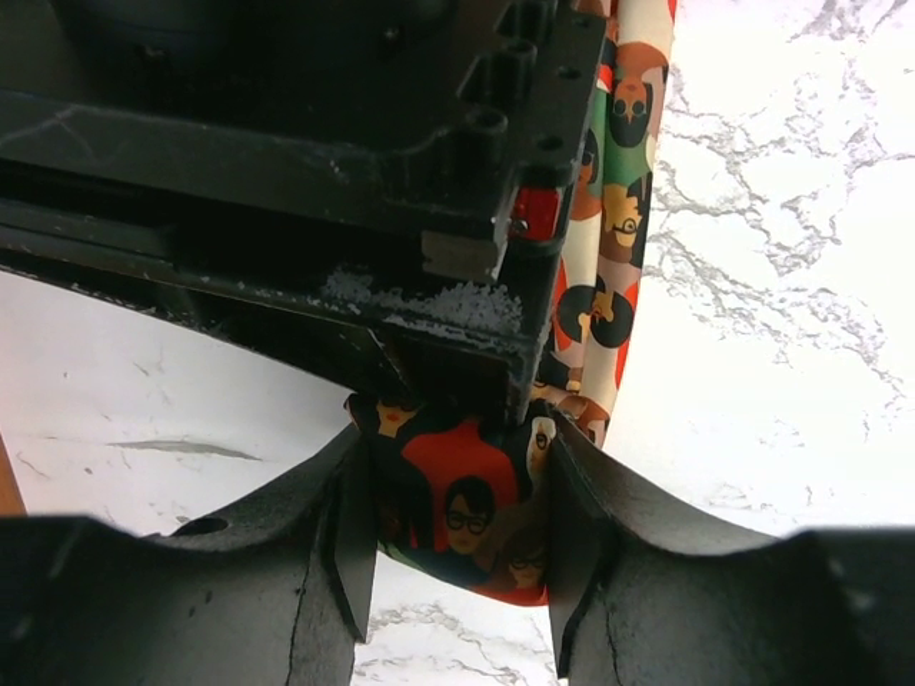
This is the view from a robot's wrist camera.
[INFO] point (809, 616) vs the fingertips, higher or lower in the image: Lower.
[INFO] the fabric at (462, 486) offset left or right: Right 0.1 centimeters.
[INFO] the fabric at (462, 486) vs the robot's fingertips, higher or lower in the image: Lower.
